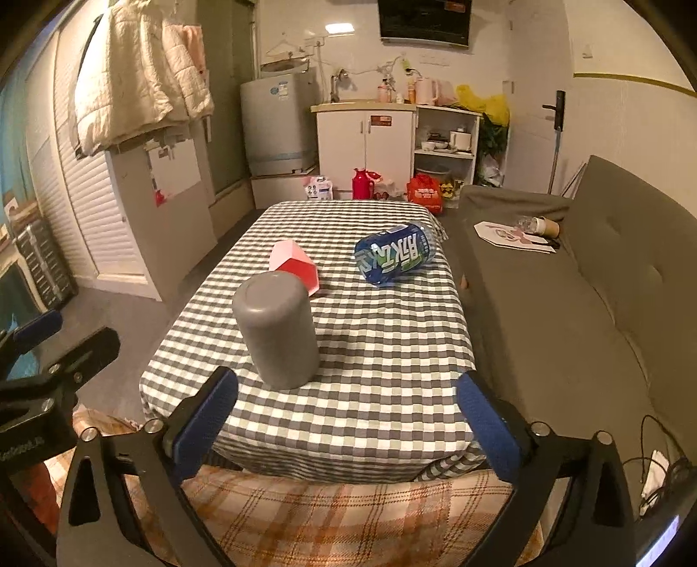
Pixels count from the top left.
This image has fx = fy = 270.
Q1. please estimate depth for the spot at pixel (224, 403)
A1. 9 centimetres.

Q2. please estimate depth for the spot at pixel (336, 332)
A2. 32 centimetres.

Q3. please estimate depth for the spot at pixel (232, 386)
A3. 10 centimetres.

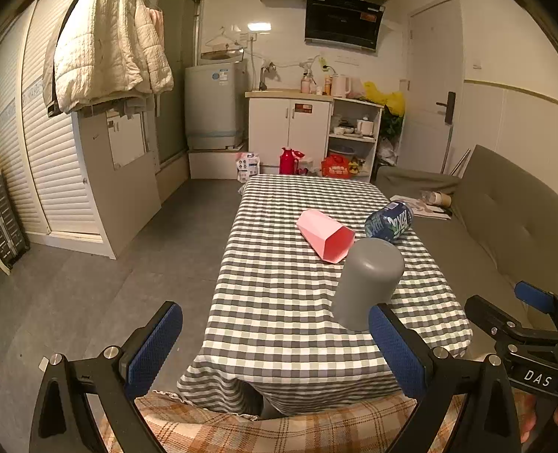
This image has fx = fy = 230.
Q4. please estimate depth for the spot at pixel (258, 288)
A4. 31 centimetres.

Q5. please estimate depth for the spot at pixel (308, 291)
A5. 31 centimetres.

Q6. please estimate depth for the spot at pixel (237, 223)
A6. 45 centimetres.

